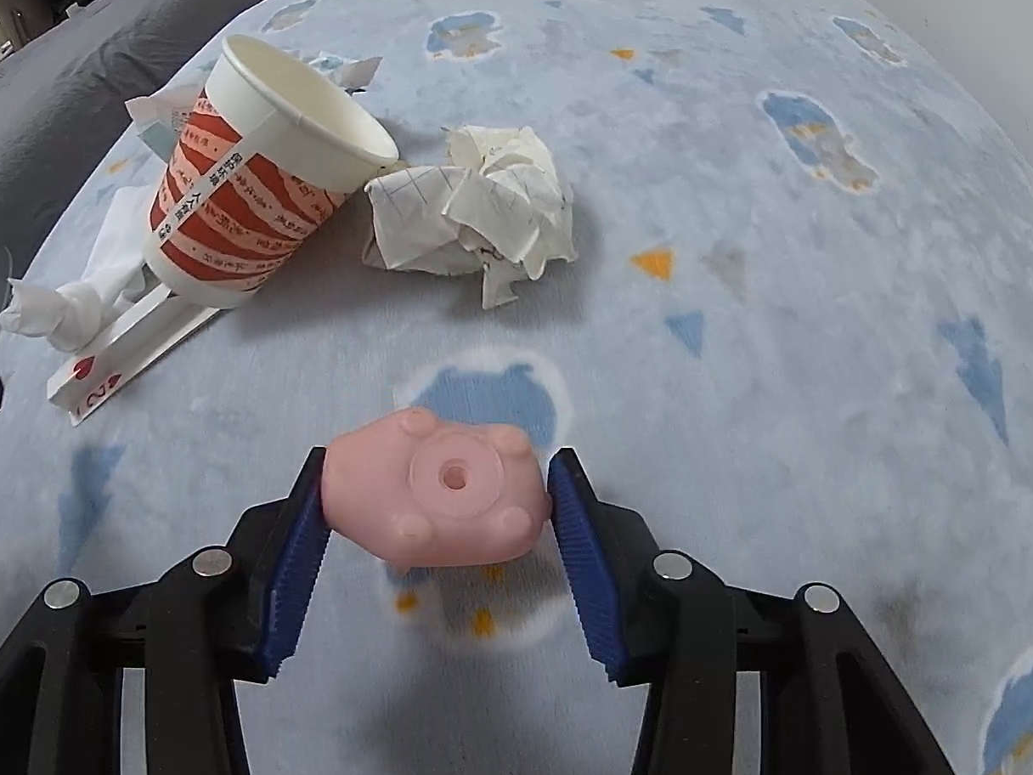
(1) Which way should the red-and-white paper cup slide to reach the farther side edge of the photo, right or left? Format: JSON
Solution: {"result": "right"}
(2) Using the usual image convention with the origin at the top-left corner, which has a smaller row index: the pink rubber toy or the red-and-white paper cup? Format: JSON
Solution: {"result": "the red-and-white paper cup"}
